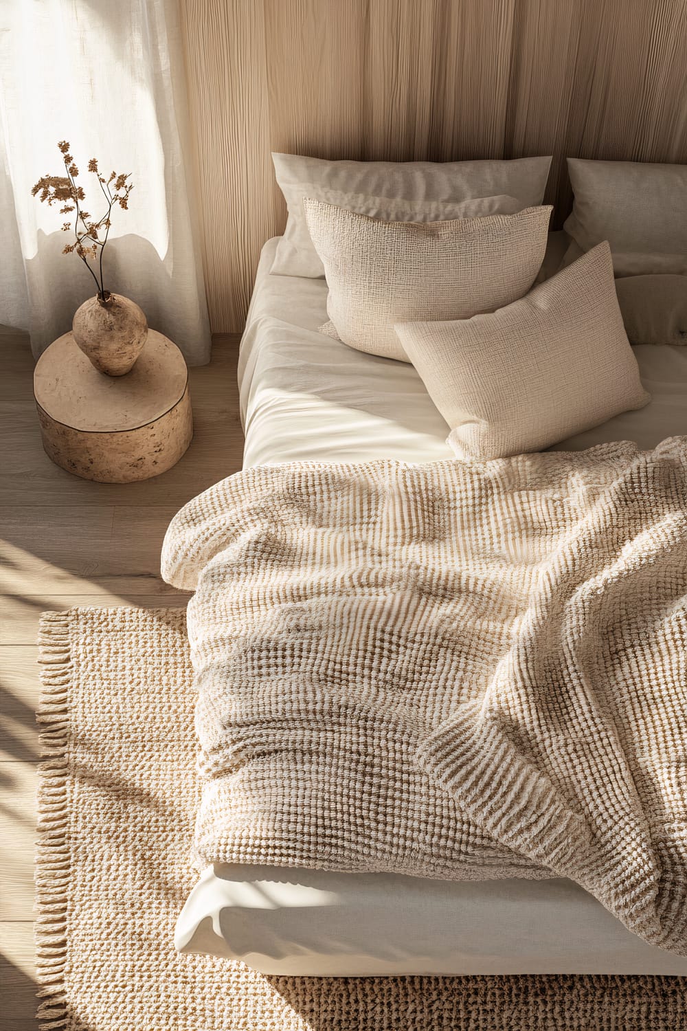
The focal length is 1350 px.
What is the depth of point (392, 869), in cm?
239.7
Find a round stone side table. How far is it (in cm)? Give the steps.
Location: (113, 412)
Endpoints: (37, 404), (192, 418)
Span in pixels = √((192 − 37)² + (418 − 404)²) = 156 px
Physical span ≈ 39.2 cm
Distance from the camera = focal length × physical span / span in pixels = 1350 × 39.2 / 156 = 339.2 cm
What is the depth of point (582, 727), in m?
2.470
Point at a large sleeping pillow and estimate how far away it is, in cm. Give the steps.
Location: (398, 195)
Endpoints: (288, 209), (547, 174)
Span in pixels = √((547 − 288)² + (209 − 174)²) = 261 px
Physical span ≈ 63.5 cm
Distance from the camera = focal length × physical span / span in pixels = 1350 × 63.5 / 261 = 328.4 cm
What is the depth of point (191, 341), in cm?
371.8
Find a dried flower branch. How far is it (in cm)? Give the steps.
Location: (82, 218)
Endpoints: (66, 141), (107, 298)
Span in pixels = √((107 − 66)² + (298 − 141)²) = 162 px
Physical span ≈ 39.0 cm
Distance from the camera = focal length × physical span / span in pixels = 1350 × 39.0 / 162 = 325.0 cm
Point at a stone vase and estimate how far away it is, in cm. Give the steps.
Location: (110, 332)
Endpoints: (98, 296), (123, 375)
Span in pixels = √((123 − 98)² + (375 − 296)²) = 83 px
Physical span ≈ 20.3 cm
Distance from the camera = focal length × physical span / span in pixels = 1350 × 20.3 / 83 = 330.2 cm
